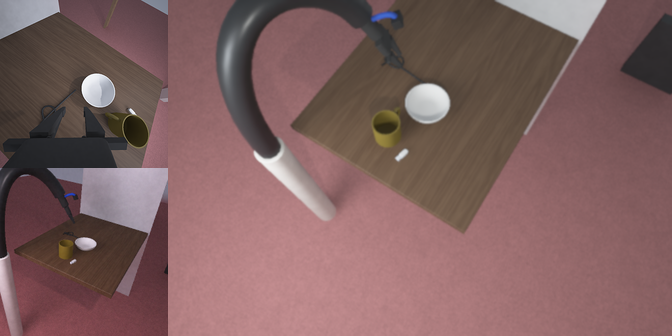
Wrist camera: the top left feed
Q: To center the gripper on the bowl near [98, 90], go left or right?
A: My answer: right.
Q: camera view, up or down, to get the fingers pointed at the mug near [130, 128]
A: Shift down, then it points at the mug near [130, 128].
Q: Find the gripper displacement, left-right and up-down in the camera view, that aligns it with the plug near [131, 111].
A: 221 millimetres right and 86 millimetres down in the gripper's own frame.
